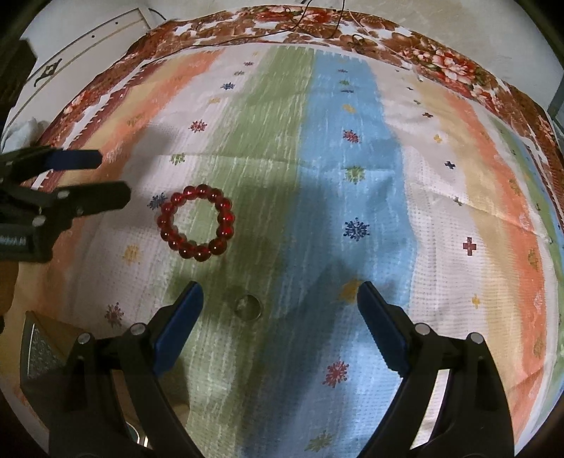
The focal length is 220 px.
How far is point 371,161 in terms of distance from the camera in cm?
20.8

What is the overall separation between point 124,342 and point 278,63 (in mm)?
465

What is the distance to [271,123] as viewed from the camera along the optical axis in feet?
0.795

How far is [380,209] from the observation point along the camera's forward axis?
18.2 cm

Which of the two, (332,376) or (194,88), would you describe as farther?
(194,88)

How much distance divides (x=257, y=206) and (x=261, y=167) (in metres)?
0.045

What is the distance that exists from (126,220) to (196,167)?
94 mm

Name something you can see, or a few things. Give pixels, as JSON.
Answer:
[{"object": "mesh-lined lid", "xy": [42, 352]}]

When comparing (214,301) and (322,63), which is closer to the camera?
(214,301)

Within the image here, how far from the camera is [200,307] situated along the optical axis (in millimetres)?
106

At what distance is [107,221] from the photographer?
178mm

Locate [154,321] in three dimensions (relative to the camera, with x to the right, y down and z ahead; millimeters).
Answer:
(-54, 40, 74)

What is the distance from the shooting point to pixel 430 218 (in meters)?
0.179

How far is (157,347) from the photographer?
61 millimetres

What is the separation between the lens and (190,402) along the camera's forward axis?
111mm

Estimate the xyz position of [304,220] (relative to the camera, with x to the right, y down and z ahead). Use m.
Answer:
(0.019, -0.007, 0.183)

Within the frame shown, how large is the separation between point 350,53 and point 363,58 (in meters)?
0.036

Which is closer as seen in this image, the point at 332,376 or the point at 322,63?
the point at 332,376
